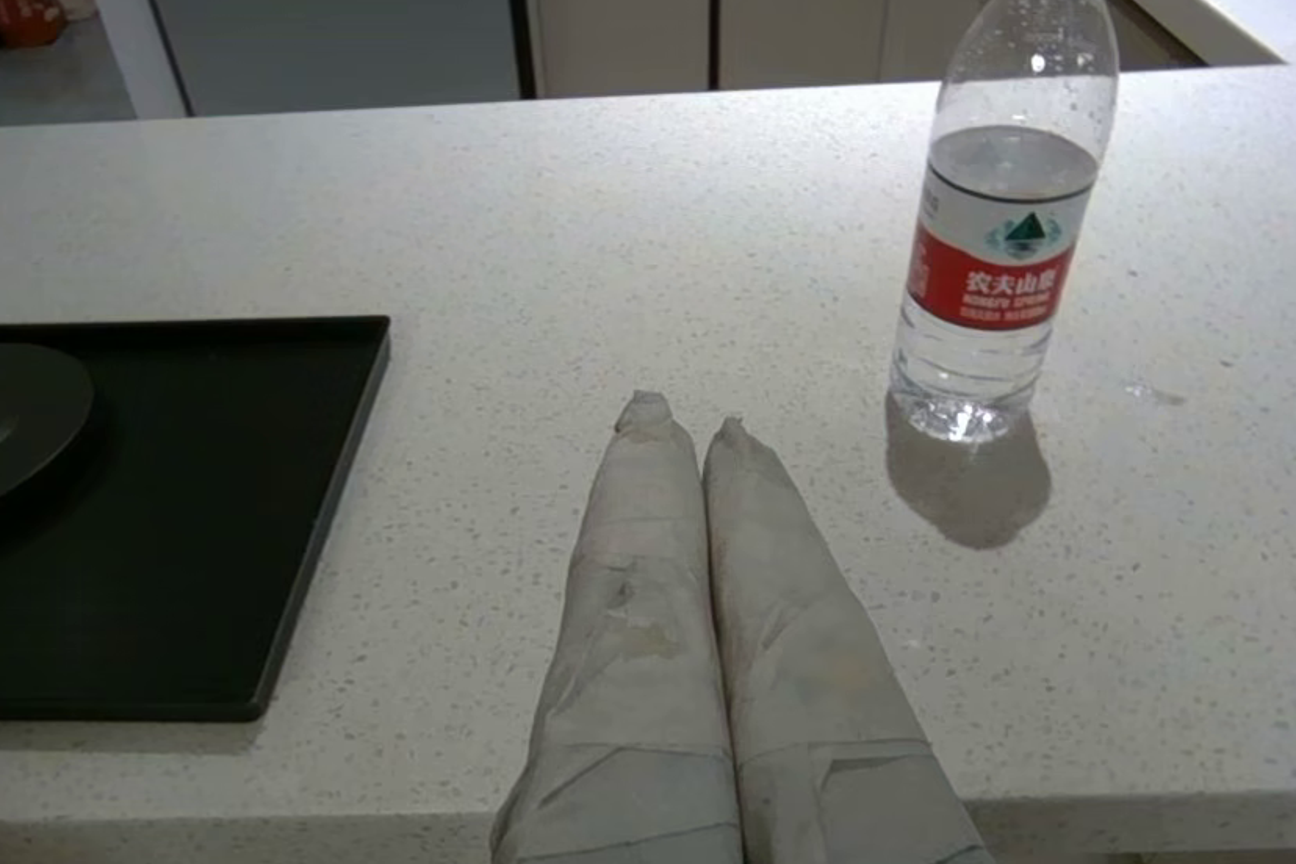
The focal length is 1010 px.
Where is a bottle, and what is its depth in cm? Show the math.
Pixel: (1027, 86)
Edges: (925, 180), (1082, 215)
Apparent size = sqrt((1082 - 925)^2 + (215 - 180)^2) = 161 px
True size ≈ 5.7 cm
Distance from the camera = focal length * true size / apparent size = 1010 * 5.7 / 161 = 35.8 cm
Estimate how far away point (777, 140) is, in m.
0.647
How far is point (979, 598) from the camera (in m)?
0.376
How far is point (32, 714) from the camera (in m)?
0.357
